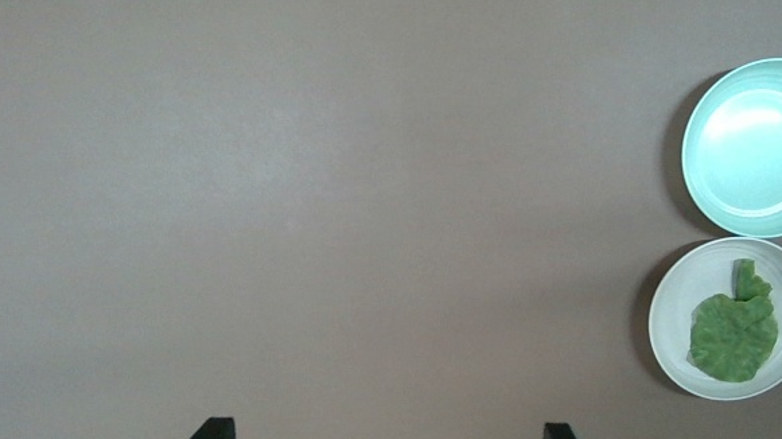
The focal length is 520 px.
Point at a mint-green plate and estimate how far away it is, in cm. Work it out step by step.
Pixel: (766, 136)
Opposite edges: (765, 59), (765, 236)
Size in pixels = 236 - 59 = 177 px
True size ≈ 19.7 cm
Depth = focal length × true size / size in pixels = 520 × 19.7 / 177 = 57.9 cm
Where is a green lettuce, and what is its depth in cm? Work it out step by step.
Pixel: (734, 333)
Opposite edges: (701, 369), (771, 288)
Size in pixels = √((771 - 701)² + (369 - 288)²) = 107 px
True size ≈ 12.5 cm
Depth = focal length × true size / size in pixels = 520 × 12.5 / 107 = 60.7 cm
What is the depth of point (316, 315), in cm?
63.3
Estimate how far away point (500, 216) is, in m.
0.62
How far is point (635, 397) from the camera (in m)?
0.65
